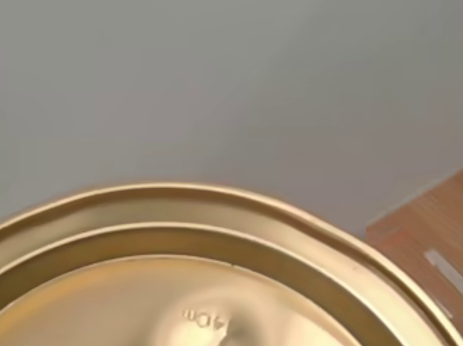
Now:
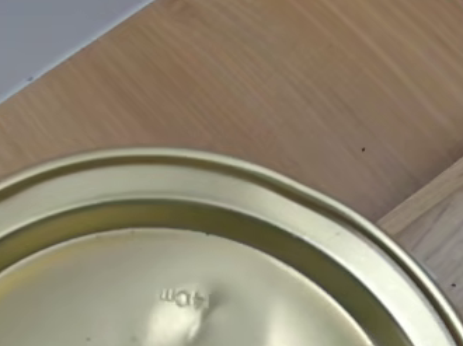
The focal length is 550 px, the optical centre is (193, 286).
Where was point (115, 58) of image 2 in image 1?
hidden
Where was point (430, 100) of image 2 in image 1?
hidden
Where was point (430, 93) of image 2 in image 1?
hidden
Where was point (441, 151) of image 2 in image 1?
out of view
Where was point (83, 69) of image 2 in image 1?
hidden
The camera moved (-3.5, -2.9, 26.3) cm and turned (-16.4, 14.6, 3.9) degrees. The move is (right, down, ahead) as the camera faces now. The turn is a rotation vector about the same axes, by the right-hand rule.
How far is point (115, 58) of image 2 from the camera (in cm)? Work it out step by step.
Same point in image 1: hidden, so can't triangulate
Estimated depth ≈ 25.0 cm
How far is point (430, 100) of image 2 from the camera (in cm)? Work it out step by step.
Same point in image 1: hidden, so can't triangulate
Estimated depth ≈ 24.0 cm
